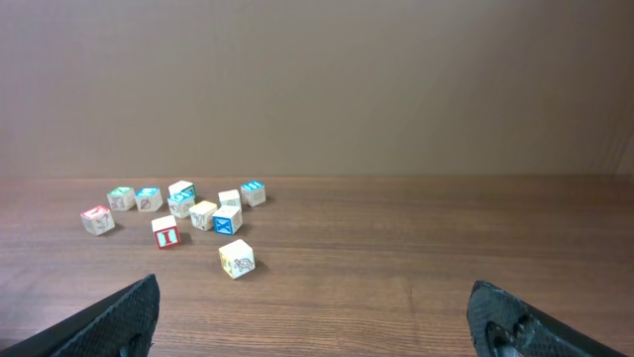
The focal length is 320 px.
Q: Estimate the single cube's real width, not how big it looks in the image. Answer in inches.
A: Approximately 1.6 inches
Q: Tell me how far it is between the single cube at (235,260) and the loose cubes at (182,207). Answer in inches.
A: Approximately 7.3 inches
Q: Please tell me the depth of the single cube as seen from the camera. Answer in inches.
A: Approximately 14.5 inches
